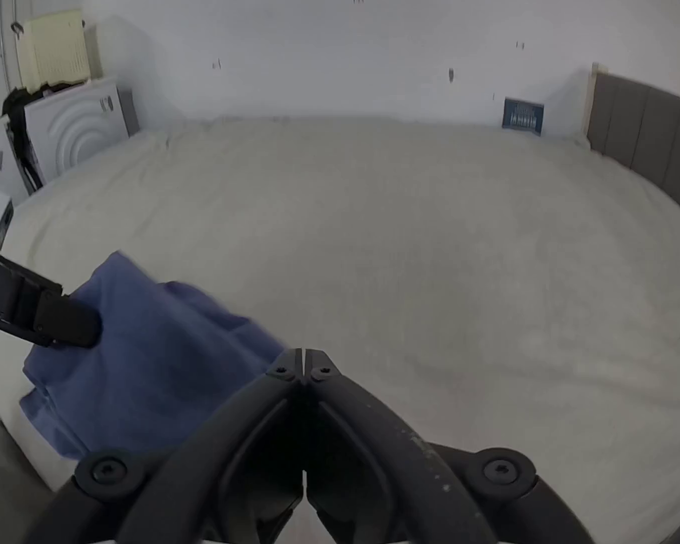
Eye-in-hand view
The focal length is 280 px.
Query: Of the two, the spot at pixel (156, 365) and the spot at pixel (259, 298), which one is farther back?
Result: spot at pixel (259, 298)
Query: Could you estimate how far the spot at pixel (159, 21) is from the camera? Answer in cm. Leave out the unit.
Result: 78.4
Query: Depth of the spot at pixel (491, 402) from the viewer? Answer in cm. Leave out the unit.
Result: 20.9
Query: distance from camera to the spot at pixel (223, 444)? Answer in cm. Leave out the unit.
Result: 5.7
